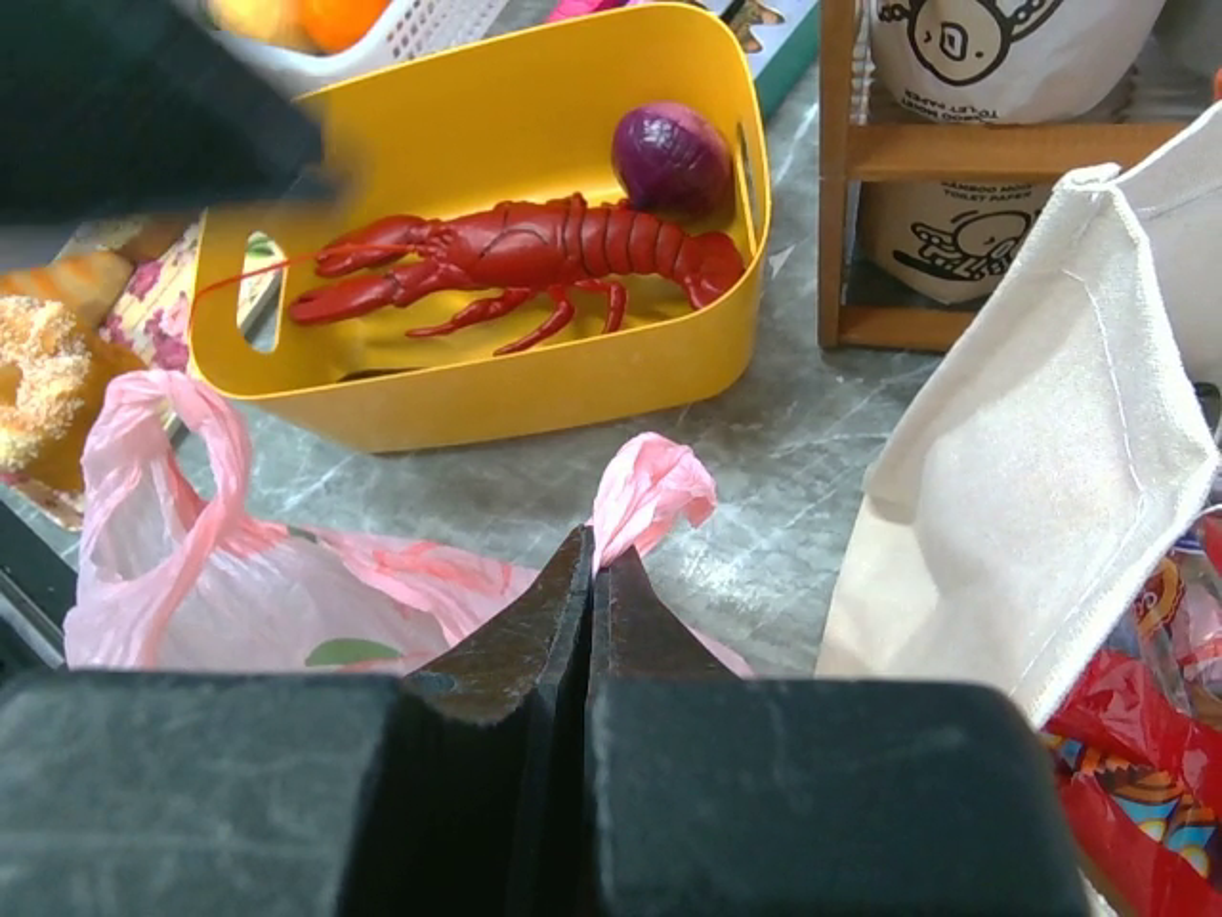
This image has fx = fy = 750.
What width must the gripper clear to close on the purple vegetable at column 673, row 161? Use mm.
Approximately 69 mm

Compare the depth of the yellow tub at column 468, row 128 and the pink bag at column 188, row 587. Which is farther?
The yellow tub

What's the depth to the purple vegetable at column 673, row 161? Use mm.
Approximately 433 mm

